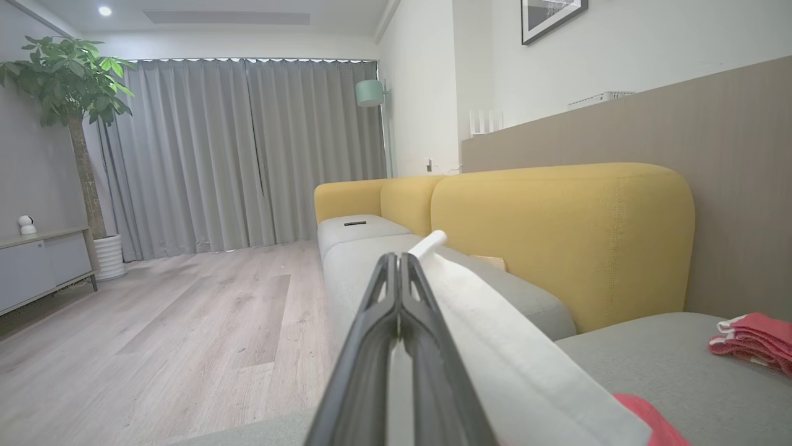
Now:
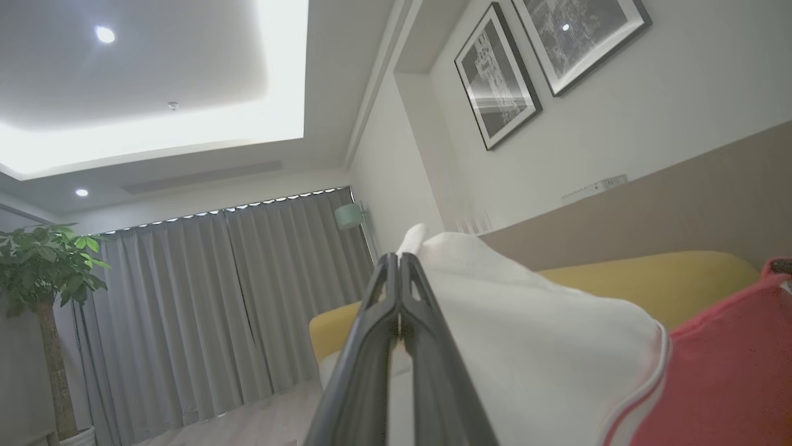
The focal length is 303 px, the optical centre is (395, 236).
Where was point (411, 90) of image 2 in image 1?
out of view
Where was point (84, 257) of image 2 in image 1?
[109, 80]
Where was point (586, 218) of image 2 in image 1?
[580, 127]
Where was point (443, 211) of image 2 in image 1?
[461, 102]
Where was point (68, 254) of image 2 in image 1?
[95, 73]
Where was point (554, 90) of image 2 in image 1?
out of view
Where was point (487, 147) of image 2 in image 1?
[523, 41]
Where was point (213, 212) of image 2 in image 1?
[234, 60]
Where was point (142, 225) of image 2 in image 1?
[164, 59]
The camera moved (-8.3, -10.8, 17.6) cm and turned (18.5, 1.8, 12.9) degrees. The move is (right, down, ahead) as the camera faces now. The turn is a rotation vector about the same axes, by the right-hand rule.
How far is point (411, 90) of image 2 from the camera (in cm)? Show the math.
Same point in image 1: out of view, so can't triangulate
Estimated depth ≈ 208.9 cm
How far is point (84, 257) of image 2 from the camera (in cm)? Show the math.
Same point in image 1: (109, 80)
Lens distortion: too large to triangulate
Estimated depth ≈ 237.1 cm
